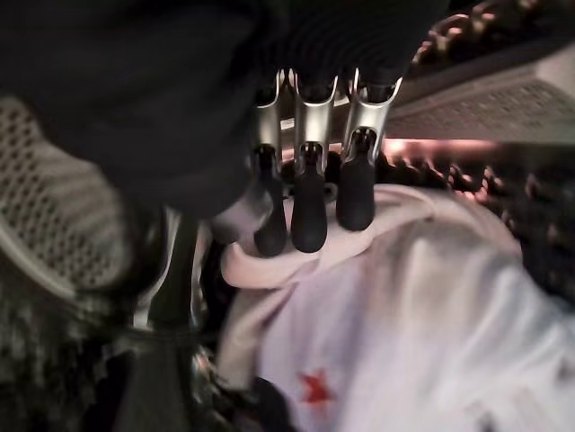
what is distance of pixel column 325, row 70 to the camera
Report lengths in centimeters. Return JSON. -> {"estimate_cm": 7.6}
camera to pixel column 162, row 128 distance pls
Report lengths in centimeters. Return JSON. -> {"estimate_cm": 5.3}
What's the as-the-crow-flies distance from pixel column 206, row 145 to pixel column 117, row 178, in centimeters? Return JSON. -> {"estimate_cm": 2.2}
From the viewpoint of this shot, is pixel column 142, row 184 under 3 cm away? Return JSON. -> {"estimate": false}
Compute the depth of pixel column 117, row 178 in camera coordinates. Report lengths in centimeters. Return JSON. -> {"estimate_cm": 6.4}
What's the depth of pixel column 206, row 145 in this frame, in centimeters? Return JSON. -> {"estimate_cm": 6.1}
